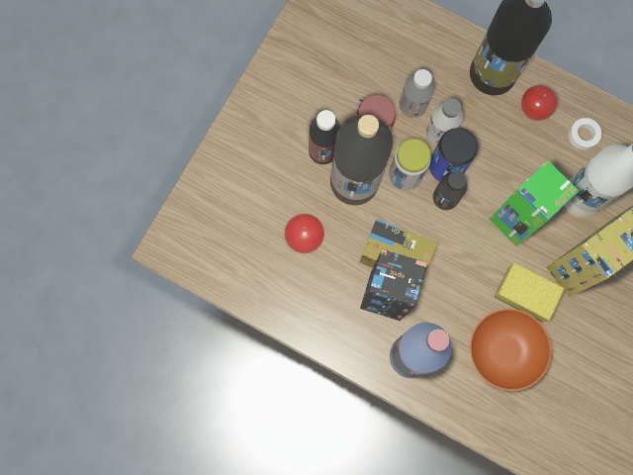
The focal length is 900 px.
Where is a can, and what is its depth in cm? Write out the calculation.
Pixel: (453, 152)
Edge pixels: (443, 175), (466, 130)
Size in the image = sqrt((466 - 443)^2 + (175 - 130)^2) = 51 px
True size ≈ 8.9 cm
Distance from the camera = focal length * true size / size in the image = 900 * 8.9 / 51 = 157.1 cm
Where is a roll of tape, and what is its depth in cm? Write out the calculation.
Pixel: (590, 127)
Edge pixels: (573, 145), (596, 123)
Size in the image = sqrt((596 - 573)^2 + (145 - 123)^2) = 32 px
True size ≈ 5.9 cm
Distance from the camera = focal length * true size / size in the image = 900 * 5.9 / 32 = 165.9 cm
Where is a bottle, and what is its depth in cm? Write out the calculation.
Pixel: (360, 158)
Edge pixels: (334, 151), (385, 168)
Size in the image = sqrt((385 - 334)^2 + (168 - 151)^2) = 54 px
True size ≈ 8.5 cm
Distance from the camera = focal length * true size / size in the image = 900 * 8.5 / 54 = 141.7 cm
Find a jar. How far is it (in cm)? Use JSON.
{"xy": [409, 164], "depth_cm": 149.4}
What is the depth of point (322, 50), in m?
1.666
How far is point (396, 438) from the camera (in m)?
2.116
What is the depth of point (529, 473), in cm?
151.8
